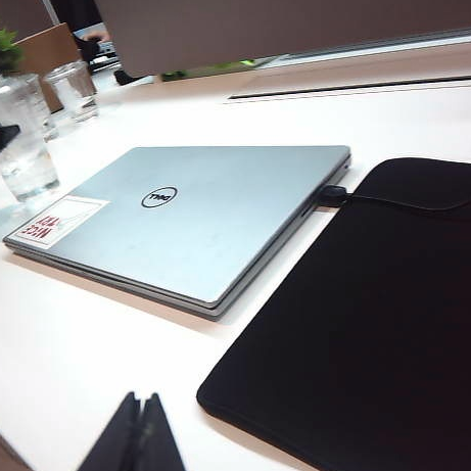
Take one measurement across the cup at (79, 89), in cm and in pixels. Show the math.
Real span ~ 7.4 cm
Endpoints: (59, 97), (93, 85)
Span in the image = sqrt((93 - 59)**2 + (97 - 85)**2) = 36 px
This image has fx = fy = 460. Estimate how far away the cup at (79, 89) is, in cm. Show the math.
Distance from the camera = focal length * real span / span in the image = 460 * 7.4 / 36 = 94.6 cm
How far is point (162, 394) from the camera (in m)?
0.289
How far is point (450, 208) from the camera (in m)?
0.335
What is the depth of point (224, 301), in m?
0.325
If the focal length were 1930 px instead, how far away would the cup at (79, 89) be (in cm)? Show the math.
Distance from the camera = focal length * real span / span in the image = 1930 * 7.4 / 36 = 396.7 cm
